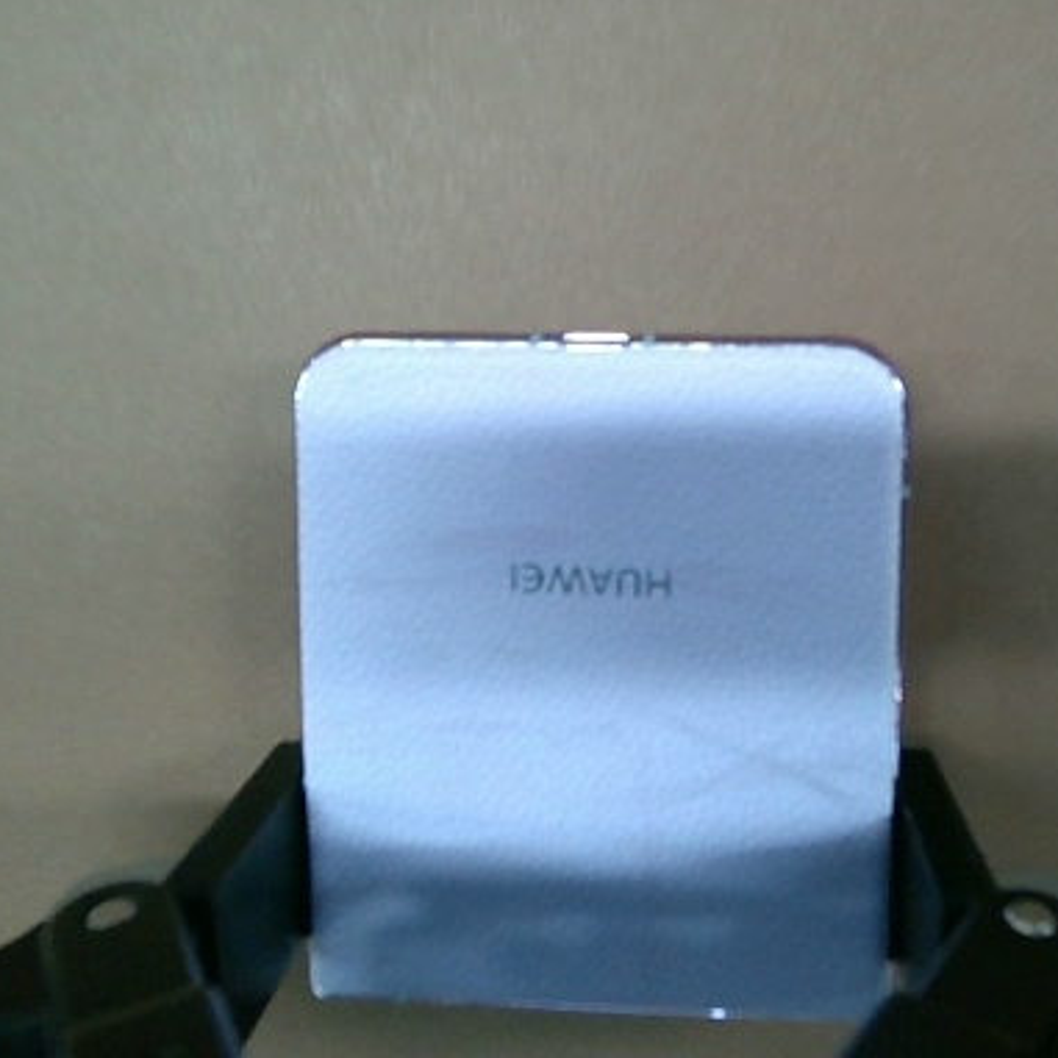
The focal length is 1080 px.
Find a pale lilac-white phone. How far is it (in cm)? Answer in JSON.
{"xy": [601, 556], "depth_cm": 13.0}
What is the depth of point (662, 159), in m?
0.150
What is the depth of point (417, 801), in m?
0.133
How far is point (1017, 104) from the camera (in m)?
0.152
